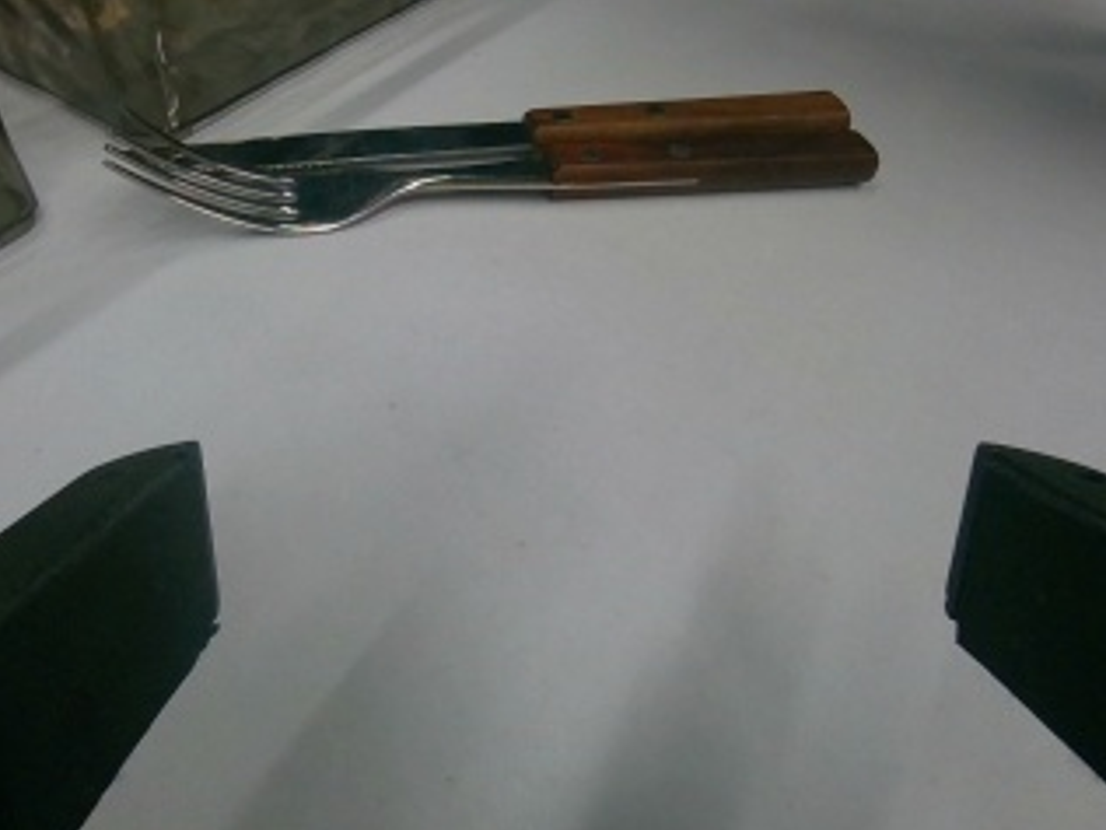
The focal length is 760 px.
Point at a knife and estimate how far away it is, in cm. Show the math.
Pixel: (649, 124)
Edges: (223, 162), (844, 106)
Apparent size = sqrt((844 - 223)**2 + (162 - 106)**2) = 624 px
Real size ~ 17.7 cm
Distance from the camera = focal length * real size / apparent size = 760 * 17.7 / 624 = 21.6 cm
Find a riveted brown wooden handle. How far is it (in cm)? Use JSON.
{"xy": [813, 110], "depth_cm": 22.2}
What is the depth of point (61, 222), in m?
0.18
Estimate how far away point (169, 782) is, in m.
0.11
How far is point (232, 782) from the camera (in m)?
0.11
